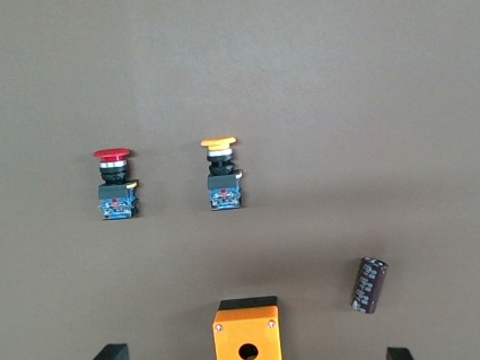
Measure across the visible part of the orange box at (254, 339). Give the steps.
Real size: about 7.1 cm
Opposite edges: (215, 343), (279, 338)
Size in pixels = sqrt((279 - 215)^2 + (343 - 338)^2) = 64 px
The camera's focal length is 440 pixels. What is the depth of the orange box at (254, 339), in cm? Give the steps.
Depth = focal length * real size / size in pixels = 440 * 7.1 / 64 = 48.8 cm
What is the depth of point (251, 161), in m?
0.51
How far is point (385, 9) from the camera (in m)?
0.48
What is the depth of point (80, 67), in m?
0.48
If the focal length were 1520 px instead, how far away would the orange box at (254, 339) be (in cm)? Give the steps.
Depth = focal length * real size / size in pixels = 1520 * 7.1 / 64 = 168.6 cm
